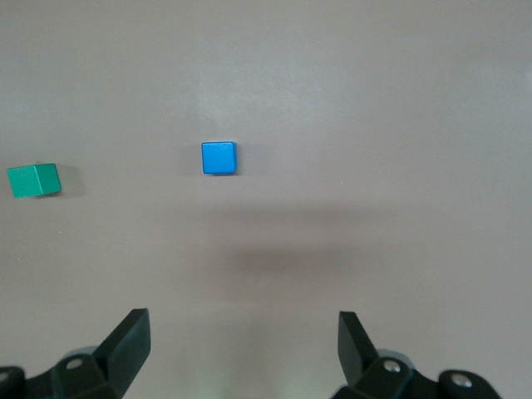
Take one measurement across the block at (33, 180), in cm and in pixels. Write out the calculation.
Physical size ≈ 5.1 cm
Opposite edges: (31, 164), (36, 196)
Apparent size = √((36 - 31)² + (196 - 164)²) = 32 px
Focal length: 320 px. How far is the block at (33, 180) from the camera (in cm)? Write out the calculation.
Distance from the camera = focal length × physical size / apparent size = 320 × 5.1 / 32 = 51.0 cm
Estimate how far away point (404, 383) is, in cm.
9.7
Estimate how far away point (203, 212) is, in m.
0.573
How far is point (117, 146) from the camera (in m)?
0.554
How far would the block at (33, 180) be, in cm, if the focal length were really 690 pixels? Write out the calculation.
Distance from the camera = focal length × physical size / apparent size = 690 × 5.1 / 32 = 110.0 cm
